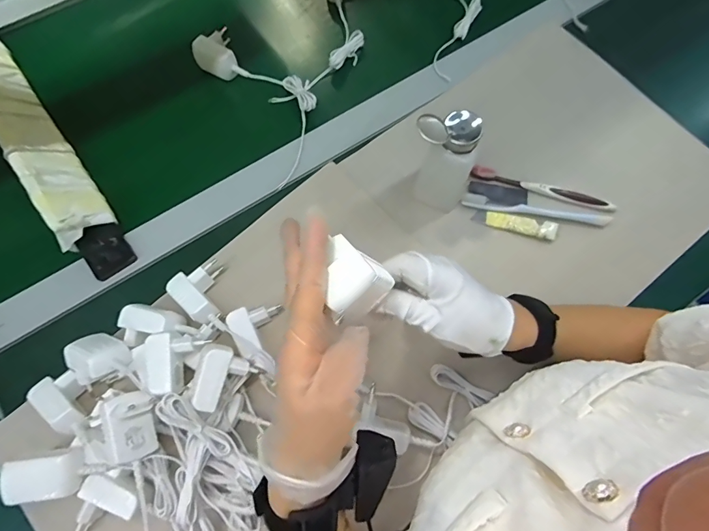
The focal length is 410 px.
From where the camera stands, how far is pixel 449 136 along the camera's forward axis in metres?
0.41

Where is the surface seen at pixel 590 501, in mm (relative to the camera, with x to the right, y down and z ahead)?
(124, 124, 218)

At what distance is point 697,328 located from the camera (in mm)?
304

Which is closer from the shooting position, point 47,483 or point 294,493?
point 294,493

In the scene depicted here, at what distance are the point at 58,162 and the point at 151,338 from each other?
0.931 ft

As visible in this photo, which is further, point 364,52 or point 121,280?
point 364,52

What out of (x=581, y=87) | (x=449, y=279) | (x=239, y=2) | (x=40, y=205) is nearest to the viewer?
(x=449, y=279)

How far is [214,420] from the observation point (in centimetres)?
39.9

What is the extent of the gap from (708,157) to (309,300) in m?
0.60

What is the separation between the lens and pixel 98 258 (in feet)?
1.60

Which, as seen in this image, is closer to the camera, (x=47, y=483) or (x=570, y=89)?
(x=47, y=483)

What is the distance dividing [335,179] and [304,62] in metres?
0.25

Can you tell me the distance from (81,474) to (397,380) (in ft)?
1.05

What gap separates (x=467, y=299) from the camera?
1.088 feet

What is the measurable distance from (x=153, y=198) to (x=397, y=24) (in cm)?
45.3

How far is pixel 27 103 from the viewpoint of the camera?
54.4 centimetres

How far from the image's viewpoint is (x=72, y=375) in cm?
42.5

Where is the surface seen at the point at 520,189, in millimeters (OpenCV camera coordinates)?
(213, -97, 528)

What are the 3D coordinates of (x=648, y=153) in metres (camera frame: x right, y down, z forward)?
(0.410, -0.157, 0.578)

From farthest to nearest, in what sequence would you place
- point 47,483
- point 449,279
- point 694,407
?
point 47,483, point 449,279, point 694,407

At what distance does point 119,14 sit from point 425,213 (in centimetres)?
57.1

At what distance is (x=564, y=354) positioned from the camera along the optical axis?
39.6 cm

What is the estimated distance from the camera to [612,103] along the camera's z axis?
1.873ft
